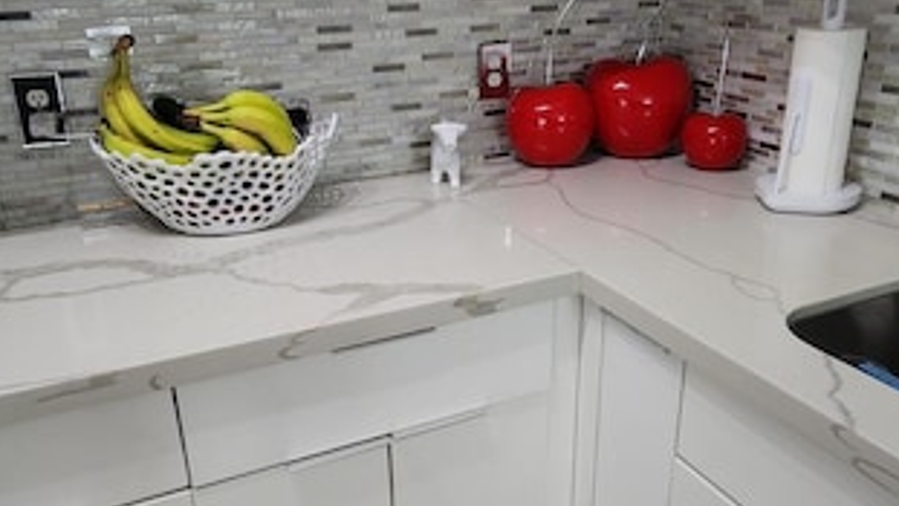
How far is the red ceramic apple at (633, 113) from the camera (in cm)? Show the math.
Edge pixels: (587, 88), (692, 88)
Actual span ≈ 21.6 cm
Span in pixels = 692 − 587 = 105 px
Focal length ≈ 780 px
Depth = focal length × actual span ÷ span in pixels = 780 × 21.6 ÷ 105 = 160.5 cm
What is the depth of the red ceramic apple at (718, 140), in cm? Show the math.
Edge pixels: (680, 140), (748, 140)
Actual span ≈ 13.6 cm
Span in pixels = 748 − 680 = 68 px
Depth = focal length × actual span ÷ span in pixels = 780 × 13.6 ÷ 68 = 156.0 cm
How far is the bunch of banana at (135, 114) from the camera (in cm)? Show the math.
Edge pixels: (117, 37), (213, 153)
Actual span ≈ 23.1 cm
Span in pixels = √((213 − 117)² + (153 − 37)²) = 151 px
Depth = focal length × actual span ÷ span in pixels = 780 × 23.1 ÷ 151 = 119.3 cm
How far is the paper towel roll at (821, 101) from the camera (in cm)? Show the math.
Edge pixels: (832, 27), (807, 198)
Actual span ≈ 28.2 cm
Span in pixels = √((832 − 807)² + (198 − 27)²) = 173 px
Depth = focal length × actual span ÷ span in pixels = 780 × 28.2 ÷ 173 = 127.1 cm
